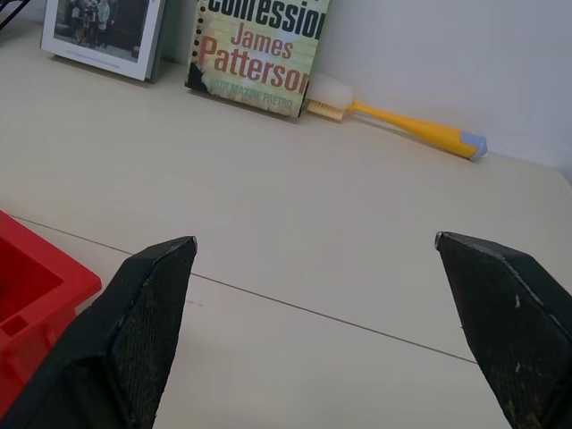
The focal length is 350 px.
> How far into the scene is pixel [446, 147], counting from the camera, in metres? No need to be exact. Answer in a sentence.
The depth of pixel [446, 147] is 0.56 metres.
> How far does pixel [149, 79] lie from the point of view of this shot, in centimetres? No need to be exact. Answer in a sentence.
Measured from the camera, pixel [149, 79] is 51 centimetres away.
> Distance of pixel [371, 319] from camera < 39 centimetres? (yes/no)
Yes.
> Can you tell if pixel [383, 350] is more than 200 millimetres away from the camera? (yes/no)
Yes.
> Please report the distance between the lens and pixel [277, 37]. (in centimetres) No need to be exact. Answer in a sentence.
From where the picture was taken, pixel [277, 37] is about 48 centimetres away.
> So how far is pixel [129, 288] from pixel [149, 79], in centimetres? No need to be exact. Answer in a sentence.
Pixel [129, 288] and pixel [149, 79] are 52 centimetres apart.
